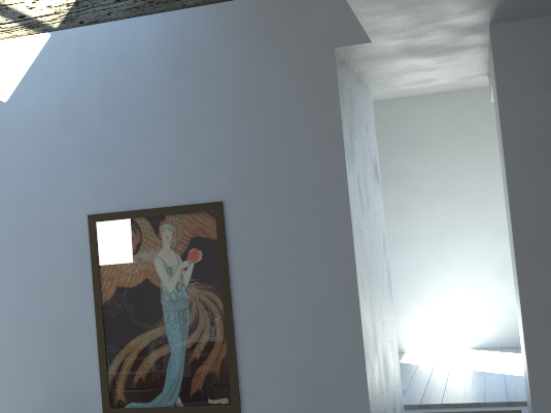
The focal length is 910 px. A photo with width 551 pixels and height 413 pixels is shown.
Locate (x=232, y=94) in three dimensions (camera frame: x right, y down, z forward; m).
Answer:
(-0.22, -0.56, 4.57)

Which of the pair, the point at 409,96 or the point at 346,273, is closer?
the point at 346,273

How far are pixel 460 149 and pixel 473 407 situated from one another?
407 centimetres

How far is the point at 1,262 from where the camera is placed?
15.9 feet

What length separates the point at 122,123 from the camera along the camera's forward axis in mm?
4698

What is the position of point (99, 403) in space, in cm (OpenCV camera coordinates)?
(-91, 102, 469)

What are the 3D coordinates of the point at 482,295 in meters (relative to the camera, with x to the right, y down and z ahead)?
(2.31, 0.99, 10.56)

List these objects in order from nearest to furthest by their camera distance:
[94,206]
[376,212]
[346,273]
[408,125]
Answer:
1. [346,273]
2. [94,206]
3. [376,212]
4. [408,125]

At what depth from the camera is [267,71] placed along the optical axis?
14.9 feet

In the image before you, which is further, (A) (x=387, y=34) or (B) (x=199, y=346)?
(B) (x=199, y=346)

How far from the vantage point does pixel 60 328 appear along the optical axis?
475 centimetres

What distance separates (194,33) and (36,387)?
204cm

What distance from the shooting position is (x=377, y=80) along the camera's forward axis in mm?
5522

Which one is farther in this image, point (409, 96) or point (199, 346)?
point (409, 96)

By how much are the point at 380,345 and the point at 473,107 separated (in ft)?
20.1

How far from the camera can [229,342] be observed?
14.9ft

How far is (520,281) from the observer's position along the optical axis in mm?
4258

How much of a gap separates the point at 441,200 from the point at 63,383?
6739mm

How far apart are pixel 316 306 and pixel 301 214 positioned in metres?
0.45

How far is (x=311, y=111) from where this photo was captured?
4.48m

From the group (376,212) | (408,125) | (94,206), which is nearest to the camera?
(94,206)

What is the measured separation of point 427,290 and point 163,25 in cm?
673

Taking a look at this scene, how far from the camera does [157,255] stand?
15.2 ft
